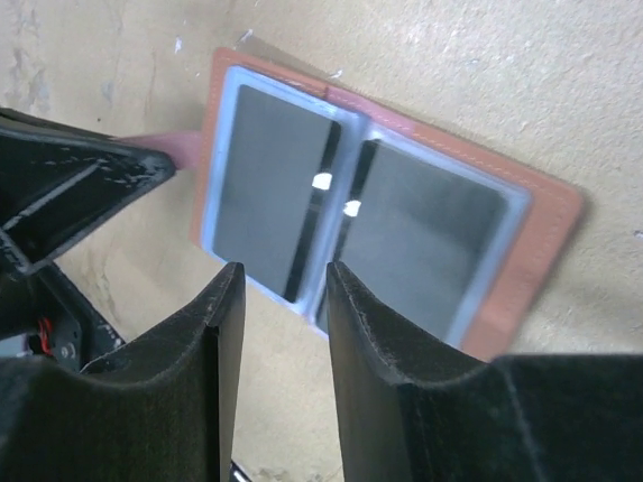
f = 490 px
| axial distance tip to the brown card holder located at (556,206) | 1.4 centimetres |
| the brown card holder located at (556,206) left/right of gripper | Right |
